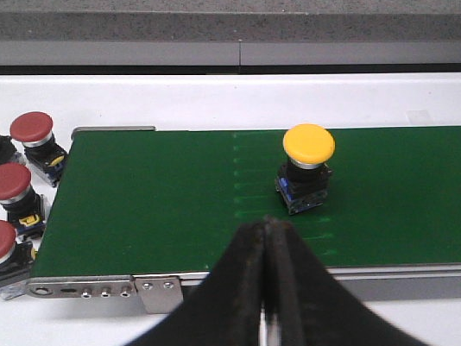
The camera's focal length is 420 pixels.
grip width for the yellow button @ (309, 144) (centimeters): 3.8
estimated depth of the yellow button @ (309, 144) (centimeters): 31.5
depth at the red button @ (31, 127) (centimeters): 40.0
true distance the yellow button @ (309, 144) to the red button @ (31, 127) (centimeters): 26.6
